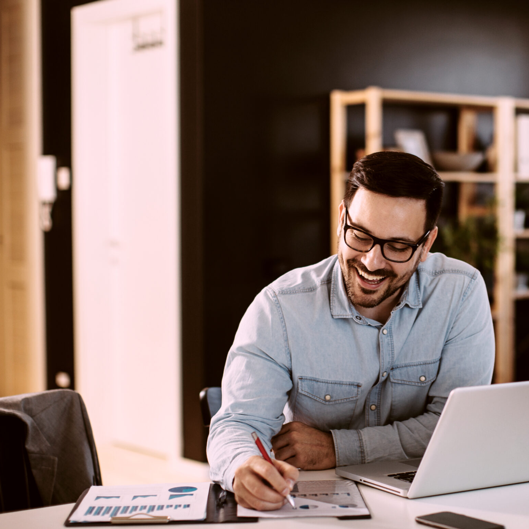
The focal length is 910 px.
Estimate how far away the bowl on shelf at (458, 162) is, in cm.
508.6
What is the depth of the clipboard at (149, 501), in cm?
140.9
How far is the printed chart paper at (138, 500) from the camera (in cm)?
145.3
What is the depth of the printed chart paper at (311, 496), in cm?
148.7
